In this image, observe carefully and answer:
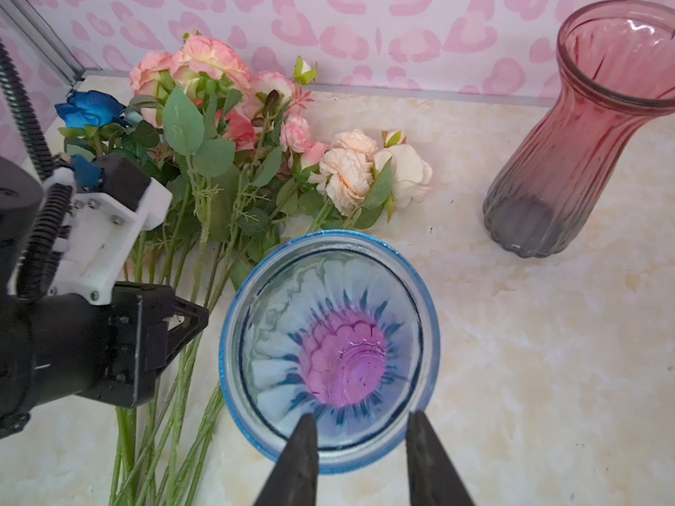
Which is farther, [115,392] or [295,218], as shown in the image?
[295,218]

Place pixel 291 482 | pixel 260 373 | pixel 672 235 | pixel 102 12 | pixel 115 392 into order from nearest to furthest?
pixel 291 482 < pixel 260 373 < pixel 115 392 < pixel 672 235 < pixel 102 12

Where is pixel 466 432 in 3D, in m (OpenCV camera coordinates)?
(0.124, 0.160, 0.319)

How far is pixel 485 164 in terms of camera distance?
17.14 inches

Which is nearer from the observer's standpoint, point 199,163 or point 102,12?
point 199,163

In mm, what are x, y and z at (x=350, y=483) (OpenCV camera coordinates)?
(14, 199, 318)

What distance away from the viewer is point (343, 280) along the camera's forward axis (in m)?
0.184

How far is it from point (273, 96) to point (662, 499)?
55.8 cm

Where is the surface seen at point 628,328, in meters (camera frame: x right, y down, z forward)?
(0.303, 0.073, 0.330)

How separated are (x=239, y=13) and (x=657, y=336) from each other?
0.654m

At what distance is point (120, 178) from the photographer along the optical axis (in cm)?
22.7

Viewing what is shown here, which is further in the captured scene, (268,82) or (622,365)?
(268,82)

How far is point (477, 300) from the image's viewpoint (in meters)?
0.365

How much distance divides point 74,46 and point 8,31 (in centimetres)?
8.4

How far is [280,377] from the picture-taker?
0.559ft

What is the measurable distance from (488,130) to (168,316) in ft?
1.463

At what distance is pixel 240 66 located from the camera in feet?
1.179

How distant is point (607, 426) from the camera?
11.86 inches

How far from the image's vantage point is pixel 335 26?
47.8cm

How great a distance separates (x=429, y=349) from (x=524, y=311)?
0.859ft

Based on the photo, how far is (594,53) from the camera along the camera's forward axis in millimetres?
236

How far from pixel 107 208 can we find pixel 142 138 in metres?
0.278

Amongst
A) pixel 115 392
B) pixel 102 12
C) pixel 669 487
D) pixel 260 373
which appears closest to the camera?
pixel 260 373
